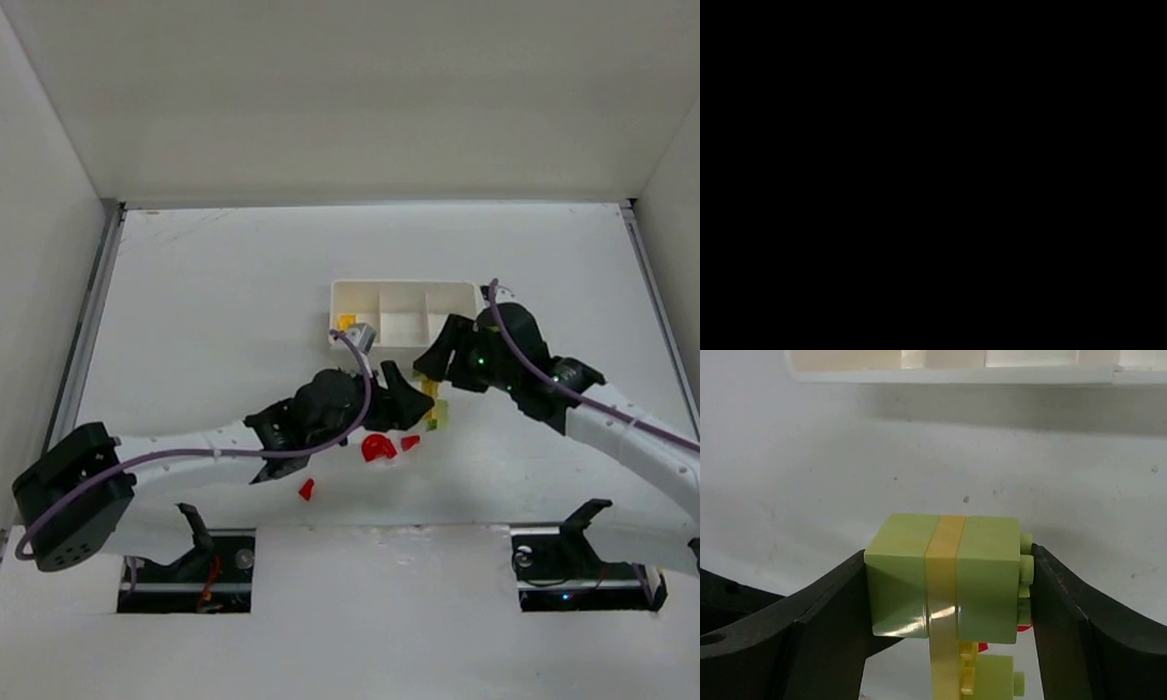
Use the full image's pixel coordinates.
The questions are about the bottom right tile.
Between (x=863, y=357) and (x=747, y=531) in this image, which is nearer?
(x=863, y=357)

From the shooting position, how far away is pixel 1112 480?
24.0cm

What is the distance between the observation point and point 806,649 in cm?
8.6

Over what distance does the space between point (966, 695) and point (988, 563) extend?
6.0 cm

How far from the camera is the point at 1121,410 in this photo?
23.0cm

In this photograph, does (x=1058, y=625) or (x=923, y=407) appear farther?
(x=923, y=407)

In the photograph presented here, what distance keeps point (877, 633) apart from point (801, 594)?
0.05 m

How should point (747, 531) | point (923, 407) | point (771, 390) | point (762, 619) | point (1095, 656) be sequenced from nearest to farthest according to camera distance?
point (1095, 656)
point (762, 619)
point (923, 407)
point (771, 390)
point (747, 531)

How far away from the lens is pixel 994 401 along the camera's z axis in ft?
0.92

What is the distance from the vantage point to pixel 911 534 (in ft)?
0.47

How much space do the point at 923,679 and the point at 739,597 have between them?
0.21m

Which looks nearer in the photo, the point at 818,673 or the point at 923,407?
the point at 818,673

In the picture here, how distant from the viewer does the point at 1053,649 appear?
10.5 centimetres

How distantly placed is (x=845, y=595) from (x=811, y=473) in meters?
0.32

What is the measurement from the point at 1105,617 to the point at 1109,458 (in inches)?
7.11

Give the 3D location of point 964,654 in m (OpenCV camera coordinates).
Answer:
(0.011, 0.044, 0.147)

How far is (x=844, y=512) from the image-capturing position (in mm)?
393

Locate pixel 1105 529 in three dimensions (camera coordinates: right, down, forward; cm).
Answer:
(10.3, 0.3, 24.8)

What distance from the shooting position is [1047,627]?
11.1 centimetres

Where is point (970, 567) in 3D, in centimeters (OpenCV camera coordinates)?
(1.1, 1.3, 12.9)

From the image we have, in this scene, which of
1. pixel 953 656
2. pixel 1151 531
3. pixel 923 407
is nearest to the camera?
pixel 953 656

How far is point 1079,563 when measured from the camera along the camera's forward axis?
0.26 m

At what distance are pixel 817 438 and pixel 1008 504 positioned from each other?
0.679ft
